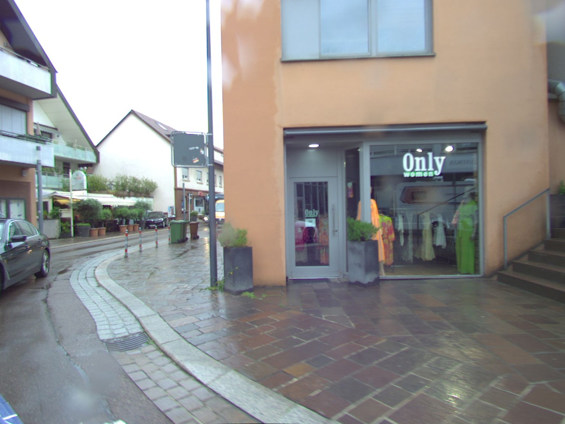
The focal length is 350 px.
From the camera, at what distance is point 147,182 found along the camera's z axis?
33.6 metres

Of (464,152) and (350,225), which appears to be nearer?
(350,225)

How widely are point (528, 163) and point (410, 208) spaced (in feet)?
29.4

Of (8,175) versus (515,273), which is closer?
(515,273)

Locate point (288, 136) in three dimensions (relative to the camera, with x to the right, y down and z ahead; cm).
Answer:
(11, -138, 665)

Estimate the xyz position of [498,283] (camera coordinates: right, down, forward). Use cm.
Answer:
(384, 124, 655)

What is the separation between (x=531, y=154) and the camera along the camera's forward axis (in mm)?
6682

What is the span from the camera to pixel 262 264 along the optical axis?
21.5ft

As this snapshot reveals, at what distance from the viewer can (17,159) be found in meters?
15.0

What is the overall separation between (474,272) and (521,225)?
115 cm

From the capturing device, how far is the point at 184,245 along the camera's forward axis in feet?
55.4

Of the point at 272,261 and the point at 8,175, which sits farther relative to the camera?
the point at 8,175

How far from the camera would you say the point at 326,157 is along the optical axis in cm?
732

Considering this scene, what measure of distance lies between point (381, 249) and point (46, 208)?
27.1 metres

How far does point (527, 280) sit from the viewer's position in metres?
5.90

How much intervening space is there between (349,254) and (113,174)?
3298cm

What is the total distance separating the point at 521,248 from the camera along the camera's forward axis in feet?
22.0

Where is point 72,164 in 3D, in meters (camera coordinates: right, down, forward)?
(-20.65, -4.58, 33.36)

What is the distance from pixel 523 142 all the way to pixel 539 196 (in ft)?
3.29

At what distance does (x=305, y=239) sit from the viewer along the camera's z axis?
8427mm

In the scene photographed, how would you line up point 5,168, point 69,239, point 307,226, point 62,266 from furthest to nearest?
point 69,239, point 5,168, point 62,266, point 307,226

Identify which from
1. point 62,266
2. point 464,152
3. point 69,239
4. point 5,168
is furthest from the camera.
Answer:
point 464,152

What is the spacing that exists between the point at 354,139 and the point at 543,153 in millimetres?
3397
